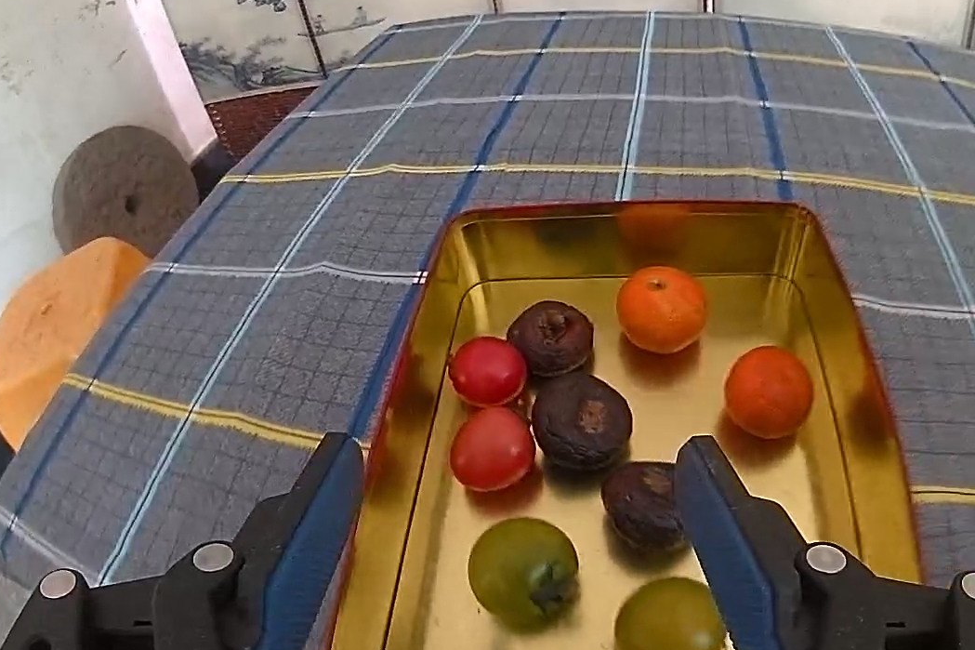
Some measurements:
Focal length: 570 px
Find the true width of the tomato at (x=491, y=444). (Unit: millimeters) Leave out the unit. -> 34
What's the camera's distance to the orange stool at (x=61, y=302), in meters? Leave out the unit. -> 0.650
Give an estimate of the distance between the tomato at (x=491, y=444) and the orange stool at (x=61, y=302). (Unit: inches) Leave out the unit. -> 31.5
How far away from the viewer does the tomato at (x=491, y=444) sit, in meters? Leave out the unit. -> 0.206
